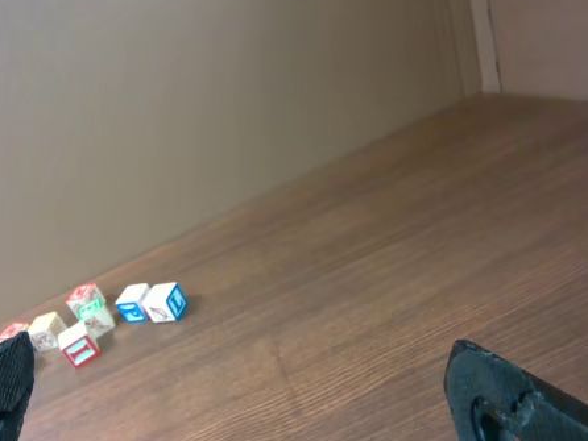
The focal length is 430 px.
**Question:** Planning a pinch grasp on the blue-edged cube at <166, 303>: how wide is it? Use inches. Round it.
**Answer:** 2 inches

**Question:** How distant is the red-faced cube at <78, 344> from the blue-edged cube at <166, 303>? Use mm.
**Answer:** 101 millimetres

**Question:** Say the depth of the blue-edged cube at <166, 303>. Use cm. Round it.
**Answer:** 44 centimetres

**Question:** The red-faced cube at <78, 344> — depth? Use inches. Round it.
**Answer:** 17 inches

